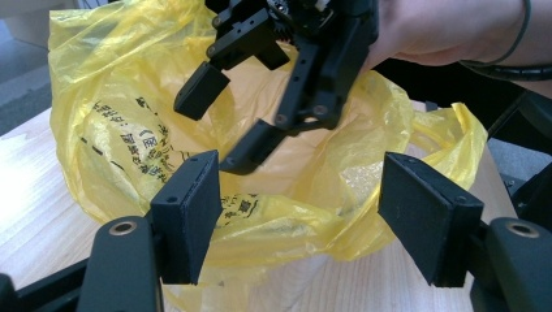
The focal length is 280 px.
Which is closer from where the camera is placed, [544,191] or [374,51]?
[374,51]

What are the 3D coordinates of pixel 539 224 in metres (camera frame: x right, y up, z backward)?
(0.402, -0.105, -0.425)

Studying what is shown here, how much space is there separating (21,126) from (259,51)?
32.2 cm

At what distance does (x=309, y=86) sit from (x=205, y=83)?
7.8 cm

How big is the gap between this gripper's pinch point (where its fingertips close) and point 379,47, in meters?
0.100

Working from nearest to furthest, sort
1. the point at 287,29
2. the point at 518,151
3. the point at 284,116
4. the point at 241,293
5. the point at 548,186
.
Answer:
the point at 284,116 < the point at 287,29 < the point at 241,293 < the point at 548,186 < the point at 518,151

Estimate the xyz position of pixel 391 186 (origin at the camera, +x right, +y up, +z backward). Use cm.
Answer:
(3.9, -1.0, -9.4)

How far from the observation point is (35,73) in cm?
150.5

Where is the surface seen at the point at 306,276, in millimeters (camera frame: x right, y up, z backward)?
(28, -107, -248)

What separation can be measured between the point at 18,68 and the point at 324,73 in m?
2.018

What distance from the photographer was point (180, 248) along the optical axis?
0.231 ft

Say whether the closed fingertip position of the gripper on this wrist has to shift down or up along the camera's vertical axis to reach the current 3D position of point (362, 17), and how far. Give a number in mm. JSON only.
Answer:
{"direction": "up", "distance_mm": 78}

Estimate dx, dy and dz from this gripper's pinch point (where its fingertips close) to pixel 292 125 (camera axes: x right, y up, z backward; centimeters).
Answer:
(-0.1, 2.3, -3.6)

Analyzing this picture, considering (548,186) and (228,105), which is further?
(548,186)

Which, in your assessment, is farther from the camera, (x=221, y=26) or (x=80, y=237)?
(x=80, y=237)

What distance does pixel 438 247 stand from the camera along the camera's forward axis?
0.071 meters

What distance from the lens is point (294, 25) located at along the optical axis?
6.08 inches

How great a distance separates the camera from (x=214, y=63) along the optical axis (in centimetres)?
19.2

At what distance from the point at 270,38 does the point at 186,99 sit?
0.226 feet

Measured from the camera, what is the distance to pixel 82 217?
0.258 metres

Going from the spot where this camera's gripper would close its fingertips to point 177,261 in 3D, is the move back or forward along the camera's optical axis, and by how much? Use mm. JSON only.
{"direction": "back", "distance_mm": 41}

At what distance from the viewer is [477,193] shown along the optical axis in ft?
1.164

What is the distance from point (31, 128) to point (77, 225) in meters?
0.166

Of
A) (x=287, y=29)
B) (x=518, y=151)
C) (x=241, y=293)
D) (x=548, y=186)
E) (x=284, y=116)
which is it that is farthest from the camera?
(x=518, y=151)

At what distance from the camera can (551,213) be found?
40.7 centimetres

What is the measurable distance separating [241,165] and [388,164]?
0.277 ft

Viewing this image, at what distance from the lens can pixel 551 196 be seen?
0.403 meters
